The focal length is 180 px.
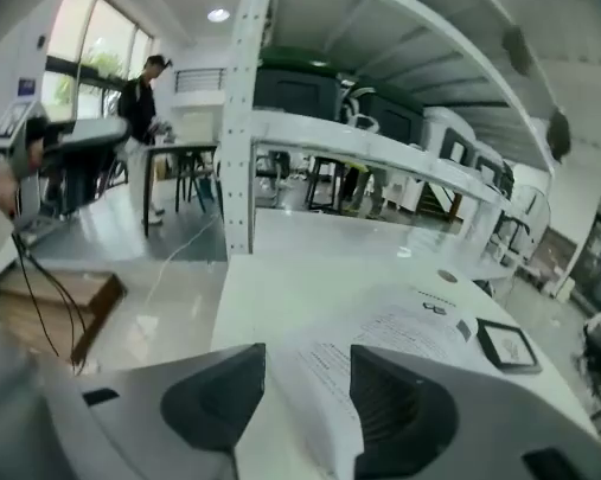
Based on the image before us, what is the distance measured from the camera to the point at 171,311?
0.719 meters

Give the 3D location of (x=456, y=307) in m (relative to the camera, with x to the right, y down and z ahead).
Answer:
(0.310, 0.128, 0.267)

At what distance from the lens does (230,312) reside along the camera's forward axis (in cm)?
21.7

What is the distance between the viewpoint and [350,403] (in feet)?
0.419

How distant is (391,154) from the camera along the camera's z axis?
363mm

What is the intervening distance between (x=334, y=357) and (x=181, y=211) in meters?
2.198

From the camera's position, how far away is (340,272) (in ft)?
1.111

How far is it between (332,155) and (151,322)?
984 millimetres

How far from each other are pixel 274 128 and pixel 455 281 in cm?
54.0

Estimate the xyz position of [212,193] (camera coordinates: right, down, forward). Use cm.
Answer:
(-120.6, -65.1, 232.1)

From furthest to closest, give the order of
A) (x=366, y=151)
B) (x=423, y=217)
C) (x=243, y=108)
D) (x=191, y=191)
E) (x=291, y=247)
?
(x=423, y=217)
(x=191, y=191)
(x=291, y=247)
(x=366, y=151)
(x=243, y=108)

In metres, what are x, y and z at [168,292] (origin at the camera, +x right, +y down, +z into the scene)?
(-0.710, 0.267, 0.813)

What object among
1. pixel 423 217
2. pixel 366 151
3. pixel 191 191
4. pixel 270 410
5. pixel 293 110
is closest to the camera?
pixel 270 410

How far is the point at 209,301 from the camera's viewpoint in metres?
0.821

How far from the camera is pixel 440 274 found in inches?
14.90

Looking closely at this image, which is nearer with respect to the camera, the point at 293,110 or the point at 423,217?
the point at 293,110

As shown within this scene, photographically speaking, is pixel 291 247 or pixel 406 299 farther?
pixel 291 247

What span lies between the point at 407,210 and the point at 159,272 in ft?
13.726

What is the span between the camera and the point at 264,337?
19.1cm

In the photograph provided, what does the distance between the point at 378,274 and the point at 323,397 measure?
26.9cm

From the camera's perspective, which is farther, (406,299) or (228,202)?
(228,202)

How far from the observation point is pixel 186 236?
1.350 metres

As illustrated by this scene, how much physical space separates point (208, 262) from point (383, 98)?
48.01 inches
